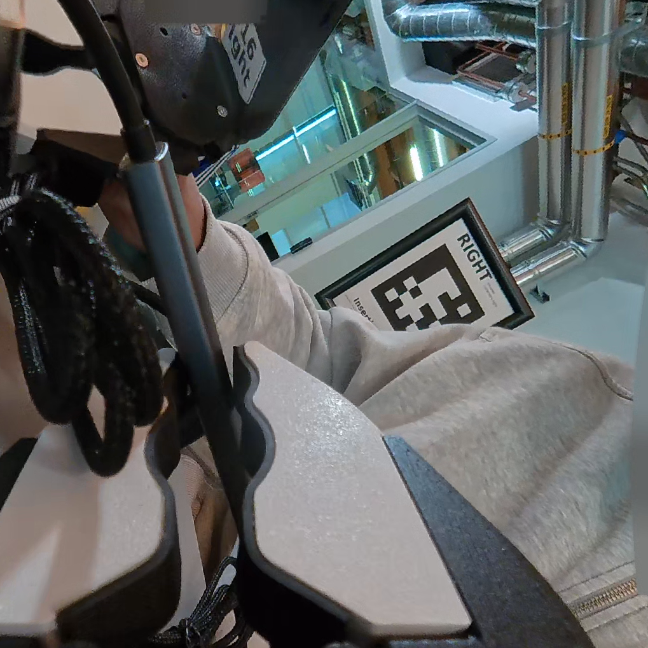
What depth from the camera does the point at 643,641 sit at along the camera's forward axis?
30.2 cm

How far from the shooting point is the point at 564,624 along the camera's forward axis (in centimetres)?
6.7

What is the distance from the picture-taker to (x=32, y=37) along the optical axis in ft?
0.623

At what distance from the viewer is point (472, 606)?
6.7cm

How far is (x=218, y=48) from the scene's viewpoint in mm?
256

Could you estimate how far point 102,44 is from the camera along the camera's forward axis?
8.9 cm

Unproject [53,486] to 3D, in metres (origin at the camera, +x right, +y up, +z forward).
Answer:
(-0.044, -0.026, 0.073)

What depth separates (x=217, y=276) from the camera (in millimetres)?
375

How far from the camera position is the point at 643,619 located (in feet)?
1.003

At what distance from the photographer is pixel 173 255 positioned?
10.3cm
